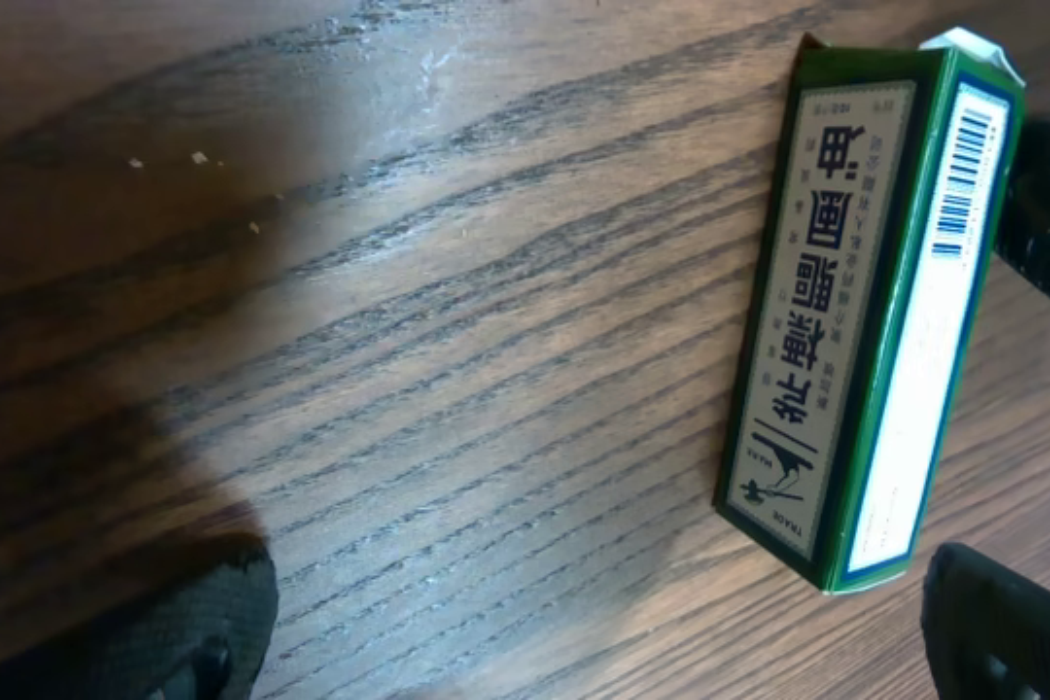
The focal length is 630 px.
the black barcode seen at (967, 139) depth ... 100mm.
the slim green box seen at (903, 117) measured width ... 38mm.
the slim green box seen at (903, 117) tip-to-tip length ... 92mm.
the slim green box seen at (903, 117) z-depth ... 100mm.
